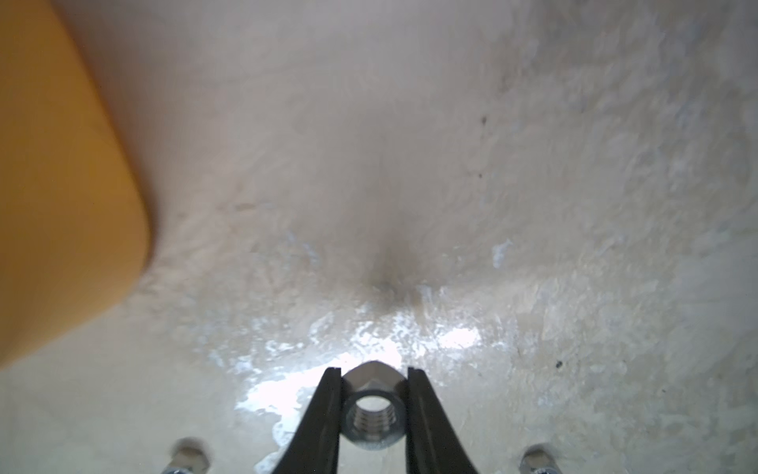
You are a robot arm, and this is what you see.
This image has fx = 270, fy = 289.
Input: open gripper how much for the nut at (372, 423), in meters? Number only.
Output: 0.018
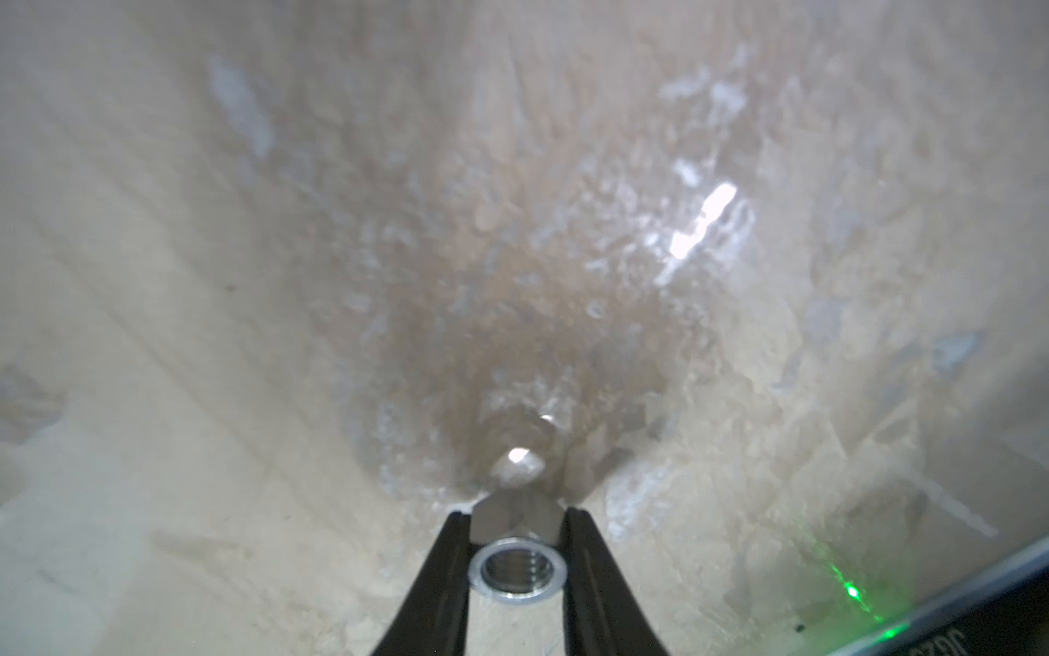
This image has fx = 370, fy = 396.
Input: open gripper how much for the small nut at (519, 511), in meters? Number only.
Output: 0.013
